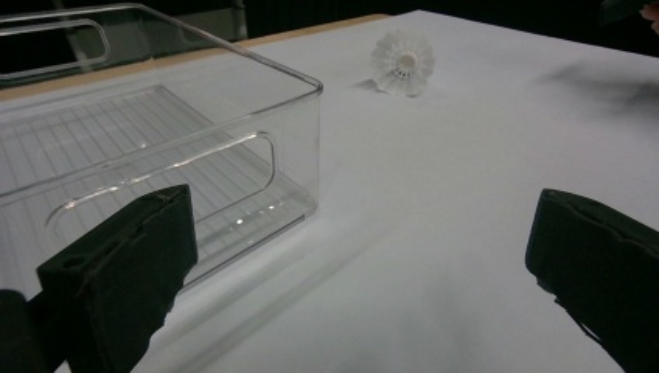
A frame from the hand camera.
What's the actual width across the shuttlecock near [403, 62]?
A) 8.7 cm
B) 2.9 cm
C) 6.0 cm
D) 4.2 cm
C) 6.0 cm

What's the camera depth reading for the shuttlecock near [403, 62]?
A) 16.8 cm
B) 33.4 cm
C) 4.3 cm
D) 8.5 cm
B) 33.4 cm

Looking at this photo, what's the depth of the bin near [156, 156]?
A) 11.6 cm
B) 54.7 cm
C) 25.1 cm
A) 11.6 cm

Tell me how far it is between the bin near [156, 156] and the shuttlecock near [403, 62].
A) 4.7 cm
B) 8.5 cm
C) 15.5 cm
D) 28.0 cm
D) 28.0 cm

